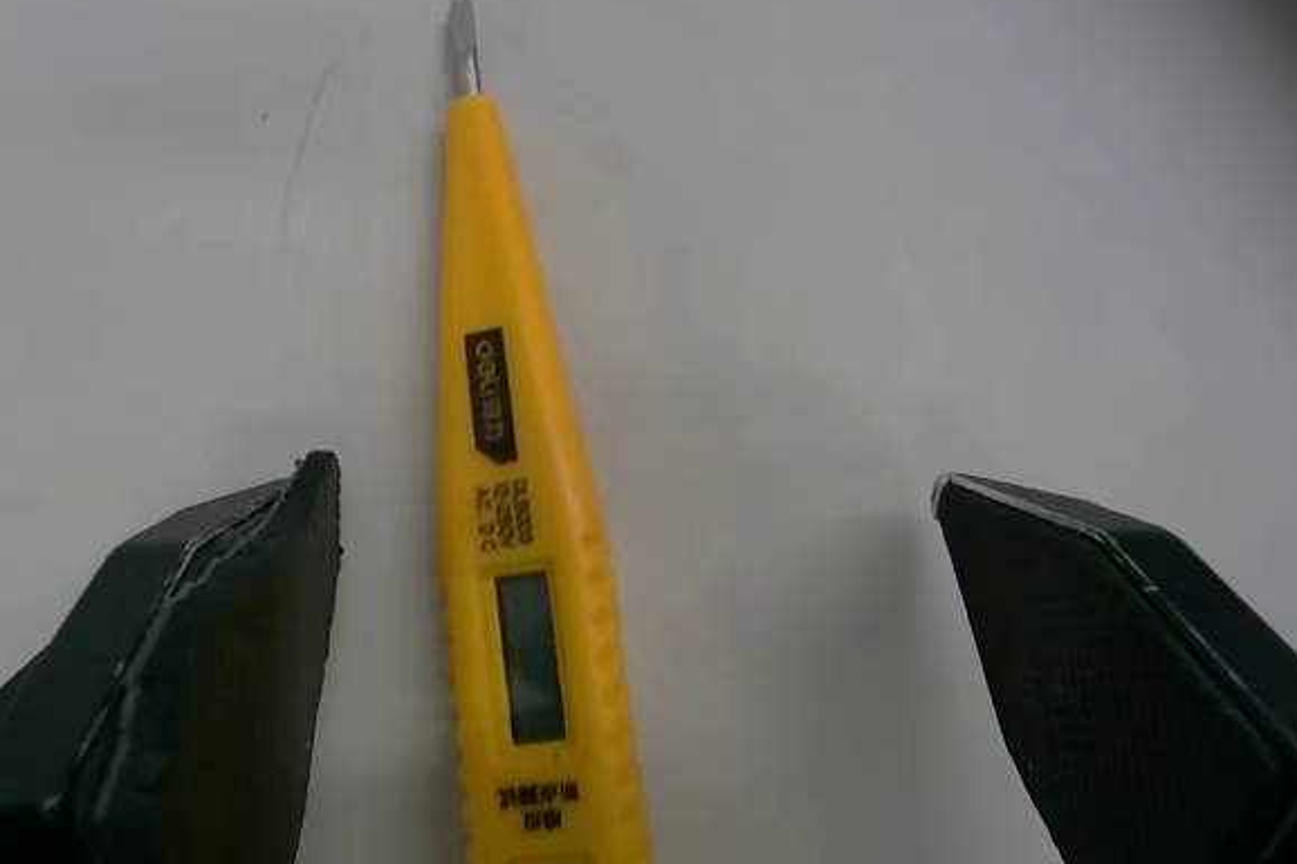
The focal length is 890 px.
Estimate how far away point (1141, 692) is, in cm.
6.5
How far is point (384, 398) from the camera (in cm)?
10.5
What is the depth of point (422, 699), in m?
0.10
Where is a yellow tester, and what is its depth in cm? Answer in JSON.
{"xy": [514, 607], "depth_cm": 9.3}
